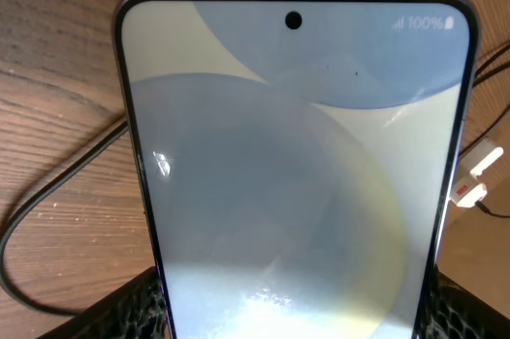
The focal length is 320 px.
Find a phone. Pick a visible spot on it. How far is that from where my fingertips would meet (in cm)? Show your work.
Where the fingertips would meet: pixel (297, 285), depth ≈ 9.5 cm
Phone: pixel (296, 97), depth ≈ 6.9 cm
Ahead = object depth − fingertip depth = 6.9 − 9.5 = -2.6 cm
Right of the fingertips ≈ 0.0 cm
Down from the fingertips ≈ -5.0 cm
Distance = √(ahead² + right² + down²) = √((-2.6)² + 0.0² + (-5.0)²) = 5.6 cm
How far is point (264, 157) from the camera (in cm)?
7.4
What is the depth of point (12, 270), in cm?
20.6
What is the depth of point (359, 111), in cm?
6.9
